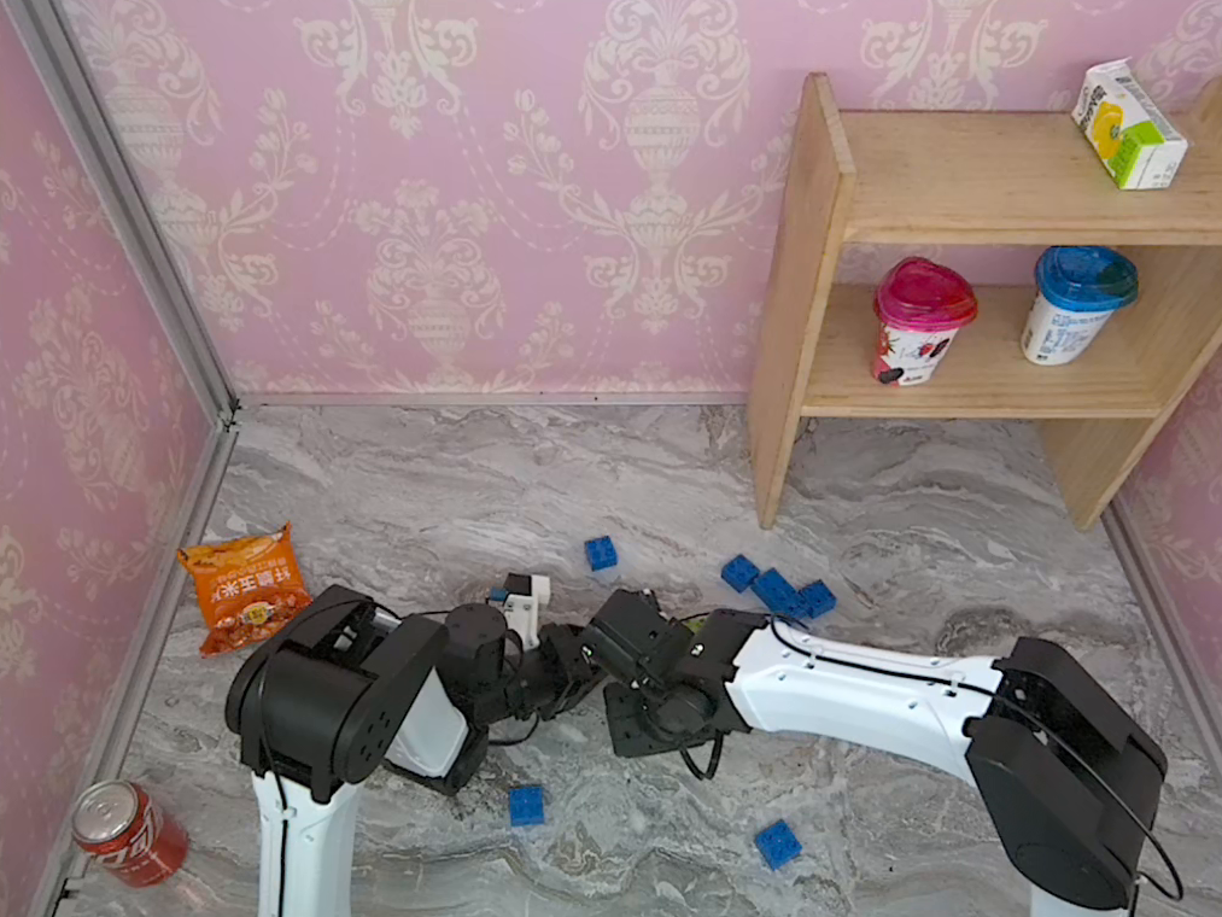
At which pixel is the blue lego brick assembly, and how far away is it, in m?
(814, 599), 1.008 m
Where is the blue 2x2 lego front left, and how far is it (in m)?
(530, 807), 0.862 m
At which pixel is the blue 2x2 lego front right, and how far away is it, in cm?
(777, 845), 83.8 cm
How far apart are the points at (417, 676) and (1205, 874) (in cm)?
77.0
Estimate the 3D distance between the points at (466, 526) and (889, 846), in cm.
58.3
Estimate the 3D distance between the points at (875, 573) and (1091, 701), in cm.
54.5
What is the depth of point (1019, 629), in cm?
100.9
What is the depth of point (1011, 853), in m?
0.511
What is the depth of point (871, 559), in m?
1.069
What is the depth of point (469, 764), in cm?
79.3
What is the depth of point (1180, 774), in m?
0.900
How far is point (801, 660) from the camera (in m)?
0.595
